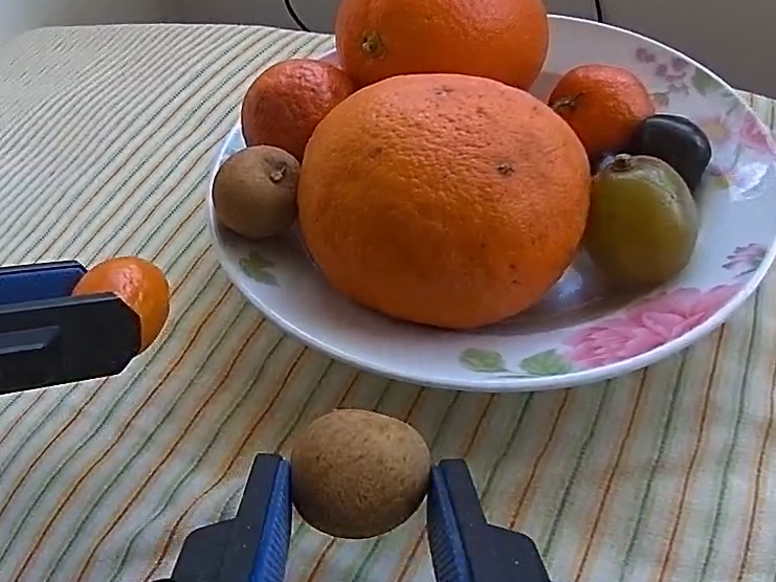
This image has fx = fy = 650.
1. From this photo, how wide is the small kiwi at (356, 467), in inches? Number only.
1.0
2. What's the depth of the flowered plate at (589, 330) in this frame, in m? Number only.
0.147
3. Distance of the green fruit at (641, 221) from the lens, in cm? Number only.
14.7
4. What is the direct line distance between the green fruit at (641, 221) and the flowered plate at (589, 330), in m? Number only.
0.031
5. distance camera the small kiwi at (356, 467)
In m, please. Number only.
0.109
